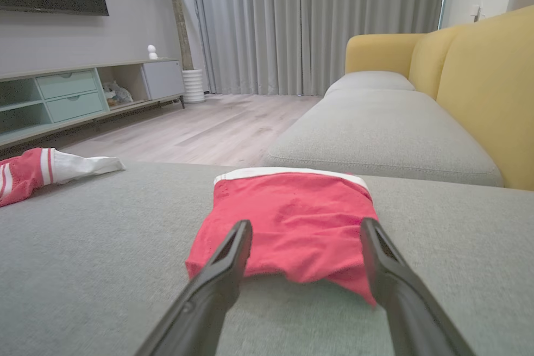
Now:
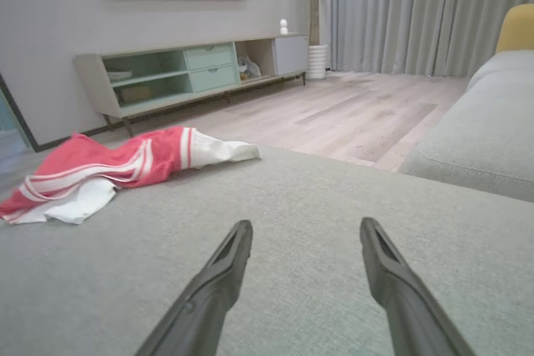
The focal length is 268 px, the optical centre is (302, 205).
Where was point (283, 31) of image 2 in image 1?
[152, 56]
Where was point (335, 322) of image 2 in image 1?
[171, 247]
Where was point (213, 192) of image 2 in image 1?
[77, 197]
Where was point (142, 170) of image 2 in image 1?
[3, 191]
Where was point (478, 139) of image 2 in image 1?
[305, 139]
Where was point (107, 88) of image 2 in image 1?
out of view
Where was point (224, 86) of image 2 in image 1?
[90, 113]
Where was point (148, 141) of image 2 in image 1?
[5, 165]
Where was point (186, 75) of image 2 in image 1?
[40, 105]
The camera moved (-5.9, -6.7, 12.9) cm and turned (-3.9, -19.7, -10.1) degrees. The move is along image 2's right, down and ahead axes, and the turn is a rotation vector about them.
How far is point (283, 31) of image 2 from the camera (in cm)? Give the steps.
Match in image 1: (152, 56)
Lens distortion: small
With the camera's turn undone = (152, 56) rotated by (3.9, 19.7, 10.1) degrees = (280, 33)
Parallax in x = 280 − 283 = -3 px, too small to triangulate
Depth by eye ≈ 267.6 cm
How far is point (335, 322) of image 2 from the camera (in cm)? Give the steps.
Match in image 1: (171, 247)
Lens distortion: small
With the camera's turn undone = (171, 247) rotated by (3.9, 19.7, 10.1) degrees = (269, 212)
Parallax in y = 212 − 322 = -110 px
Pixels from centre = 212 − 205 = 7 px
Depth = (focal length × move down − pixels from centre × move ahead) / parallax = (268 × (-6.7) − 7 × 12.9) / (-110) = (-1795.6 − 90.3) / (-110) = -1885.9 / (-110) = 17.1 cm
